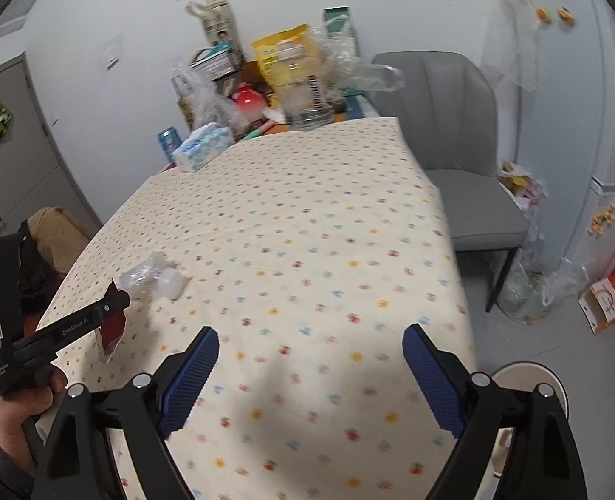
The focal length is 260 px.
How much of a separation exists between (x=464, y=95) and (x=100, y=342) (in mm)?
1108

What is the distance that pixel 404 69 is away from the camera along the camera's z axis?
0.724m

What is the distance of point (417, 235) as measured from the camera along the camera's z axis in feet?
0.780

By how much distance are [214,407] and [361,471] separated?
0.113 meters

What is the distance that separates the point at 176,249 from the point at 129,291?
10.1 centimetres

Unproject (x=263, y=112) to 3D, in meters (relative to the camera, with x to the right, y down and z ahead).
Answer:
(-0.136, -0.430, 0.727)

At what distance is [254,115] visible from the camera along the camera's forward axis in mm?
705

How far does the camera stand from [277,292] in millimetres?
229

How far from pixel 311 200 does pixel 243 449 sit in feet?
0.916

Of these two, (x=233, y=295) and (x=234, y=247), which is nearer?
(x=233, y=295)

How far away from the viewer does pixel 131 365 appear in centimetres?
20.1

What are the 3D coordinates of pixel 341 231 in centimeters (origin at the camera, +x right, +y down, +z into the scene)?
(3.5, -1.9, 26.9)

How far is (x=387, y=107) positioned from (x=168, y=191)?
72.4cm

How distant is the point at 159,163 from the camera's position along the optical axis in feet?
3.780

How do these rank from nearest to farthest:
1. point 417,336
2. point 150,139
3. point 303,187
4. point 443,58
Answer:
point 417,336
point 303,187
point 443,58
point 150,139

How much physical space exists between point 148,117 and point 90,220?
1.030 metres

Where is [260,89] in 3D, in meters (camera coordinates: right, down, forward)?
(-0.169, -0.584, 0.807)

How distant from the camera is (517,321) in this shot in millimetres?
763

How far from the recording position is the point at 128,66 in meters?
0.781

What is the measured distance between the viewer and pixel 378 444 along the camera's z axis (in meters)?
0.119

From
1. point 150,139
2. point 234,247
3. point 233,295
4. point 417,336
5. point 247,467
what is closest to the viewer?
point 417,336

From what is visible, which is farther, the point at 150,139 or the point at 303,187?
the point at 150,139
